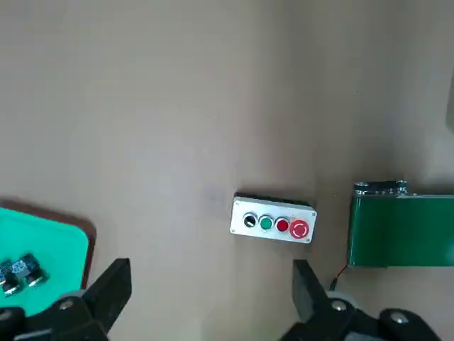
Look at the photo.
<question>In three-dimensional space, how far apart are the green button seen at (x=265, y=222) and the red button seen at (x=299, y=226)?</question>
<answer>about 0.067 metres</answer>
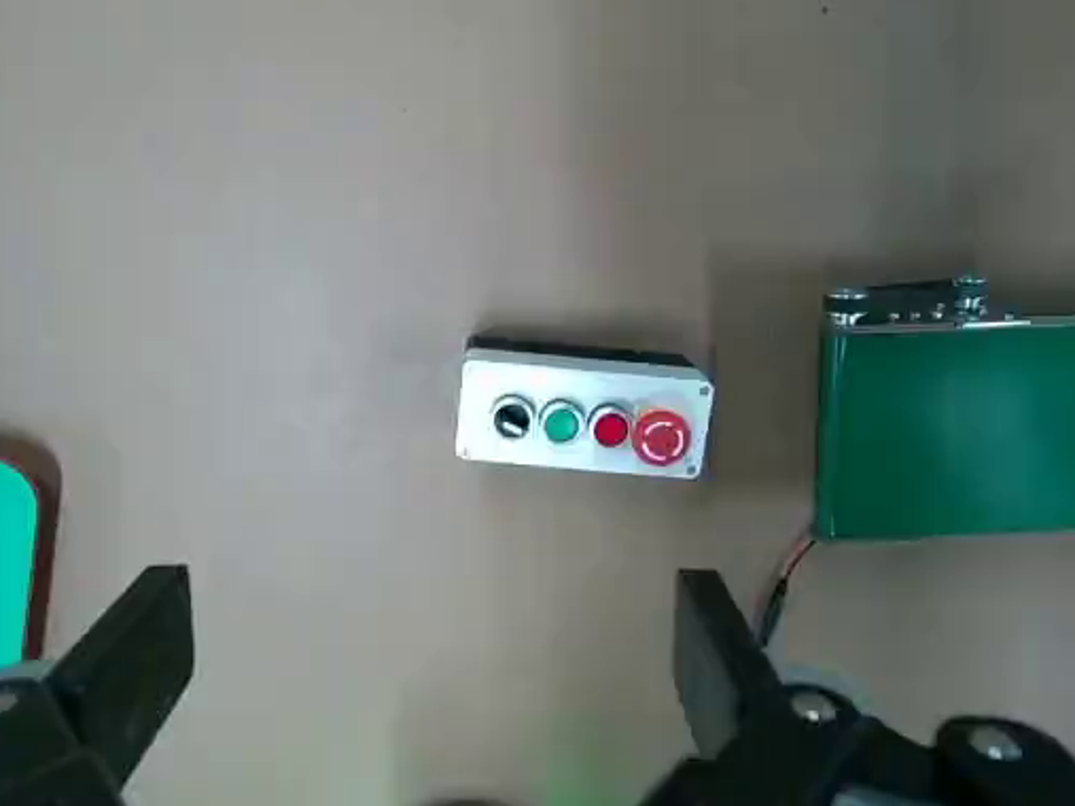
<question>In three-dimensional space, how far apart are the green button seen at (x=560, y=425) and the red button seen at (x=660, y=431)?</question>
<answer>about 0.066 metres</answer>
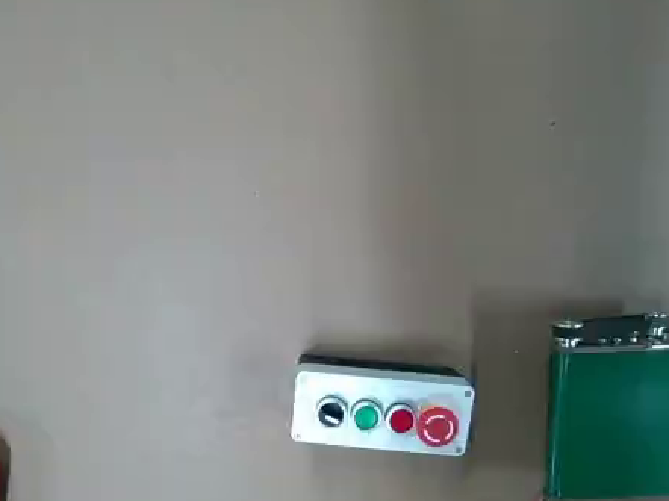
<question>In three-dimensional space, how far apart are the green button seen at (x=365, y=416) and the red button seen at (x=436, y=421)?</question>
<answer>about 0.066 metres</answer>
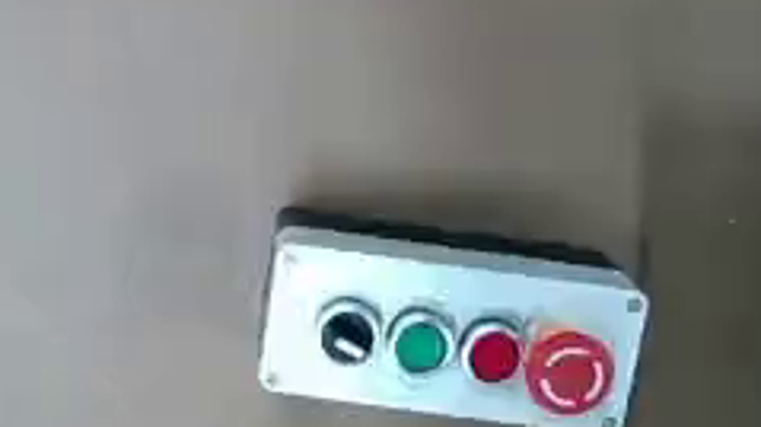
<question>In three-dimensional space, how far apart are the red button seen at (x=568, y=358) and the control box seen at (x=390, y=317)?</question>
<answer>about 0.081 metres</answer>
